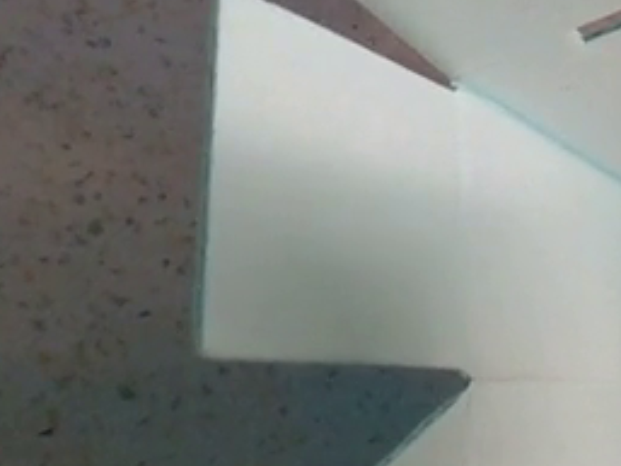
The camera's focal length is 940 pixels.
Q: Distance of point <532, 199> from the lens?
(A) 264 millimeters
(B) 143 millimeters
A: B
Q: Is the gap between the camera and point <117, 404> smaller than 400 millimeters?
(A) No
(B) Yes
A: B
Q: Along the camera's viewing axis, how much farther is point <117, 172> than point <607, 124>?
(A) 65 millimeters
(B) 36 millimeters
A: A
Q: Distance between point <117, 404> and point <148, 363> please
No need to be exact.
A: 12 millimeters
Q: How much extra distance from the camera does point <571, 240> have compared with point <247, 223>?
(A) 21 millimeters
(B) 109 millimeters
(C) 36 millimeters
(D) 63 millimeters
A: D
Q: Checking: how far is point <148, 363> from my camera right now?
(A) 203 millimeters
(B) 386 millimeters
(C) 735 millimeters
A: A
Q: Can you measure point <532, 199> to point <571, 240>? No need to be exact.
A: 16 millimeters
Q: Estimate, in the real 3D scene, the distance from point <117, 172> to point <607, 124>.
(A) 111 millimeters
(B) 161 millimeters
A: A
